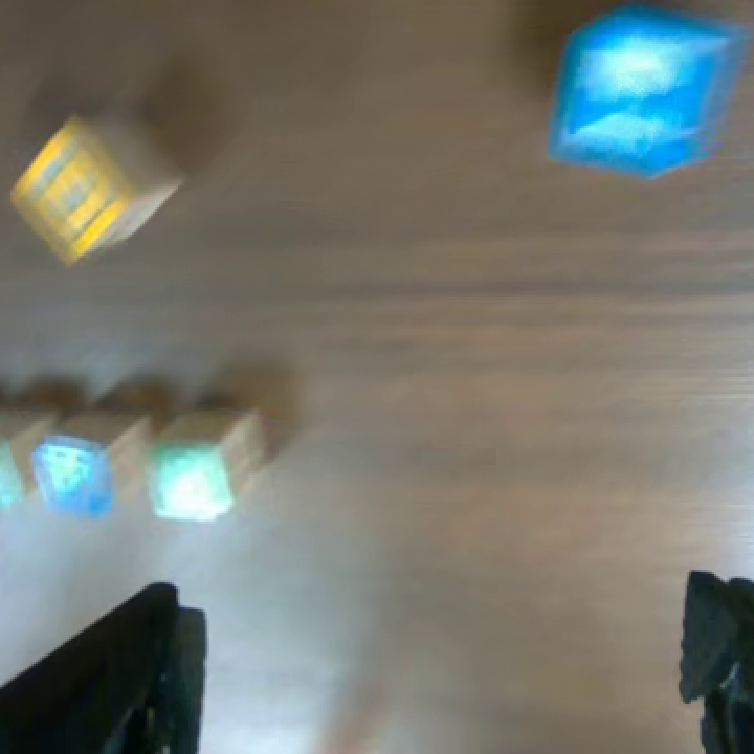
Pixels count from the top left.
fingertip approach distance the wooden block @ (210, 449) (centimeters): 15.3
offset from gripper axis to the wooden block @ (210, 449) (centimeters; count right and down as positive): [-7.6, 6.3]
